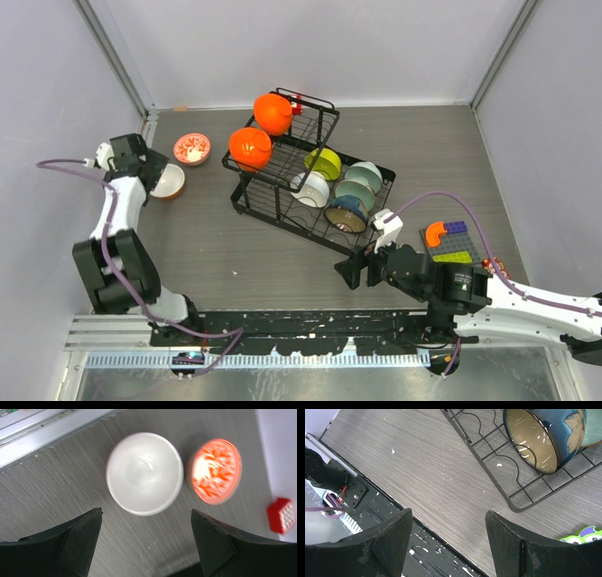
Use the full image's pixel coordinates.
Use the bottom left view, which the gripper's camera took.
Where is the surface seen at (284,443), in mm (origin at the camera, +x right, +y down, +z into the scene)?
(337, -125, 372)

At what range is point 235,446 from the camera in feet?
1.172

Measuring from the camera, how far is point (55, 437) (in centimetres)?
21.5

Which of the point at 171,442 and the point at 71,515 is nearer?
the point at 71,515

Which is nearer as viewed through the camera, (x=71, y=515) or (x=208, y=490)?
(x=71, y=515)

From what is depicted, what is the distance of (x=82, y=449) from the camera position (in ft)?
0.750

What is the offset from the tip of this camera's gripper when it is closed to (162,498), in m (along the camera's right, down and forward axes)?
(0.026, -0.011, 0.093)

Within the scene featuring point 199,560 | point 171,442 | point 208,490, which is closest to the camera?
point 171,442

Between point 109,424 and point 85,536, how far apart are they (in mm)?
190

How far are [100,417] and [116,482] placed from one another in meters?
0.107

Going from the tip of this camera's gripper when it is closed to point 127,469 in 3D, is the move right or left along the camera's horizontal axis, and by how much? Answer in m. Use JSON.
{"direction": "left", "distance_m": 0.034}

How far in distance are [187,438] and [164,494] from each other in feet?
0.436

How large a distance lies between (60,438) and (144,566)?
0.911 ft

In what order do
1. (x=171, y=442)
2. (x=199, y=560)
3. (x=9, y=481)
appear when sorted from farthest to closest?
(x=199, y=560), (x=171, y=442), (x=9, y=481)

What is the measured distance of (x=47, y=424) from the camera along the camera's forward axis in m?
0.211

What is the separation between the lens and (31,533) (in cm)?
22.2

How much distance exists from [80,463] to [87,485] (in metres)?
0.037

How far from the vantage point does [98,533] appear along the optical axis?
0.138m

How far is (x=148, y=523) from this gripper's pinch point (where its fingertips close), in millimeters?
155

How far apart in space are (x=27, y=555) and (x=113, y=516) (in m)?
0.212

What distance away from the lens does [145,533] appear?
0.986 feet

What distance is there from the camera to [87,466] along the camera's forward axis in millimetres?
236

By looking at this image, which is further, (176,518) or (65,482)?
(176,518)

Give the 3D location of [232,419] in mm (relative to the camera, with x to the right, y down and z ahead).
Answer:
(190, -168, 338)

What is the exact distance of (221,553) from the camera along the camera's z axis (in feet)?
0.282

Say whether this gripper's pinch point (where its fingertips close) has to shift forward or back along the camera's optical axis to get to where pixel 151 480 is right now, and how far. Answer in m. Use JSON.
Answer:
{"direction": "forward", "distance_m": 0.117}

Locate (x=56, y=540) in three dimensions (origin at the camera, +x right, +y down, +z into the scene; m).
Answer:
(-0.046, 0.023, 0.075)
